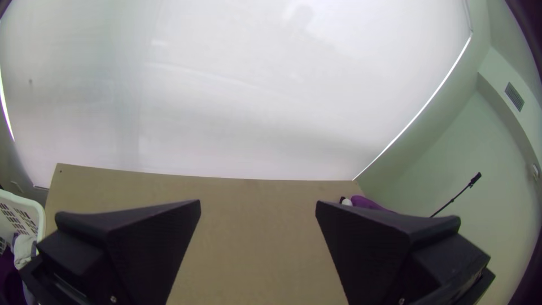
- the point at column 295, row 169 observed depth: 0.862 meters
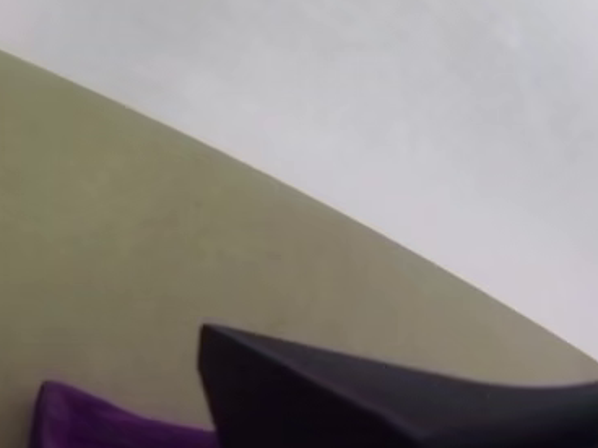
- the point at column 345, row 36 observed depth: 0.324 meters
